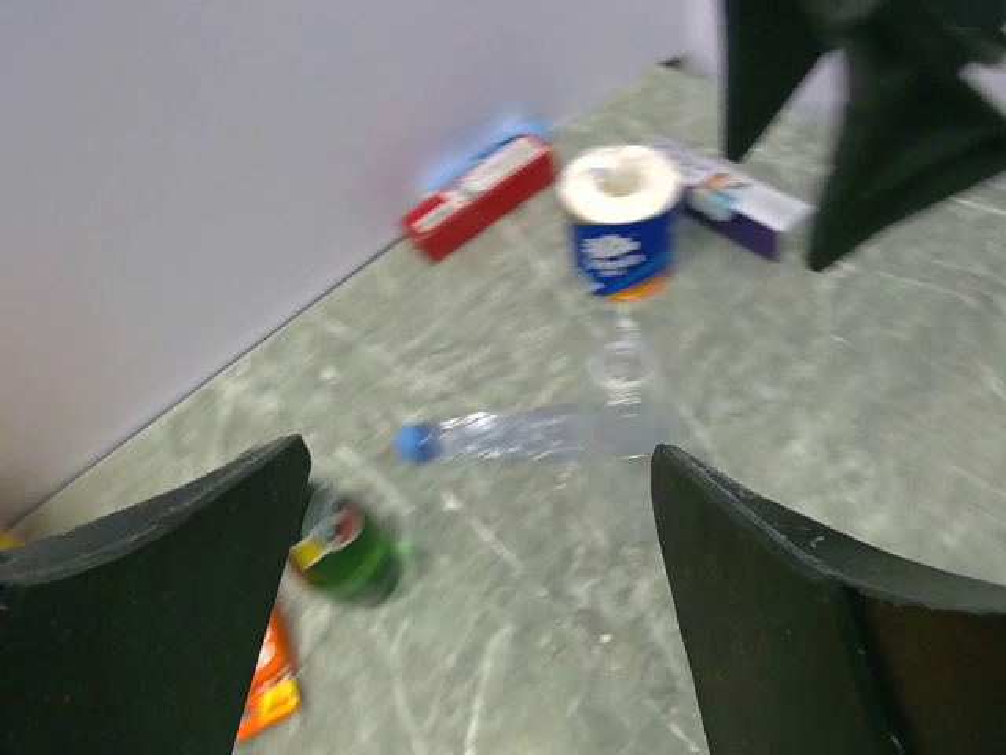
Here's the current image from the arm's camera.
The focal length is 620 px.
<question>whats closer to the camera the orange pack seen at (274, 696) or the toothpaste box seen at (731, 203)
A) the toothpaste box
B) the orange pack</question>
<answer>B)</answer>
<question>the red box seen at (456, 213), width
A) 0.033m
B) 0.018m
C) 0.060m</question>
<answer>C)</answer>
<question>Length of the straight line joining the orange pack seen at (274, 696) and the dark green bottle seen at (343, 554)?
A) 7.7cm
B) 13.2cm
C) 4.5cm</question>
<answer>B)</answer>
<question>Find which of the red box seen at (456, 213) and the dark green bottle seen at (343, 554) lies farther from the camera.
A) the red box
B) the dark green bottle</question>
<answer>A)</answer>
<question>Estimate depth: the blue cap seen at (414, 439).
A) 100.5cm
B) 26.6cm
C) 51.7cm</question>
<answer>C)</answer>
